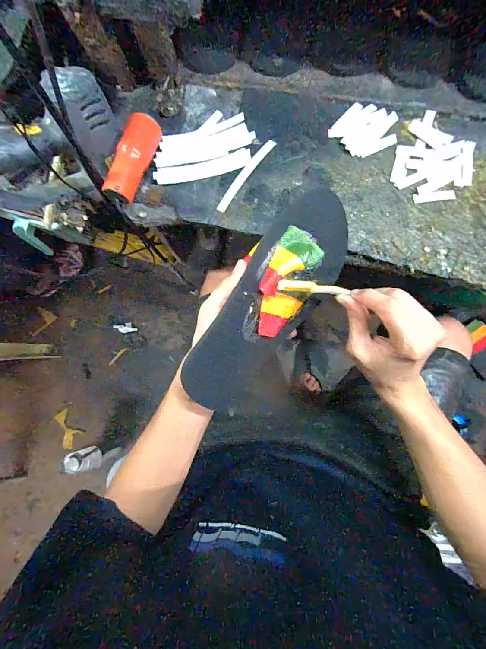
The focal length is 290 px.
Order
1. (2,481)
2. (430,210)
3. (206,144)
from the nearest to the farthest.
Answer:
(430,210) → (206,144) → (2,481)

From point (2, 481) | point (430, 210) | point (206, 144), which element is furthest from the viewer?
point (2, 481)

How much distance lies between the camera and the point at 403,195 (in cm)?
41.4

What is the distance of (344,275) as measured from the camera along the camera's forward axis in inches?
16.96

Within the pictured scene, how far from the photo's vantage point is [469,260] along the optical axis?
39.2 cm

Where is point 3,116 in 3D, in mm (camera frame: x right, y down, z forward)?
(-383, -331, 470)

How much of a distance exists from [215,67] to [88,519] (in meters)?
0.632

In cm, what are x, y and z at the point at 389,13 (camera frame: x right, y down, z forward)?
(19.6, -41.5, 39.2)

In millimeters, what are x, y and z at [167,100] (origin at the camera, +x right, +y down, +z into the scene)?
(-122, -360, 474)

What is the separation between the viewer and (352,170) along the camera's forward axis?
16.77 inches

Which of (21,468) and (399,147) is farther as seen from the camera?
(21,468)

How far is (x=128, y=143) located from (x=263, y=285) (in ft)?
0.942

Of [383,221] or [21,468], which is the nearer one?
[383,221]

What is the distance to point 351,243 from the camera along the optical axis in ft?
1.343

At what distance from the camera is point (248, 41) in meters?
0.439

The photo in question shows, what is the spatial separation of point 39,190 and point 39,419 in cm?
86.1

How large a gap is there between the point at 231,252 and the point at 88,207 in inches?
10.70

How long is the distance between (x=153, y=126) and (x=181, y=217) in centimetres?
13.3

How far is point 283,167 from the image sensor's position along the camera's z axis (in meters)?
0.432

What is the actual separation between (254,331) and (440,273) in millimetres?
274

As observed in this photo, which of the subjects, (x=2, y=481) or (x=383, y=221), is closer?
(x=383, y=221)

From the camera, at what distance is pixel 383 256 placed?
405 mm

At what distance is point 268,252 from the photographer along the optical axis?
0.325m
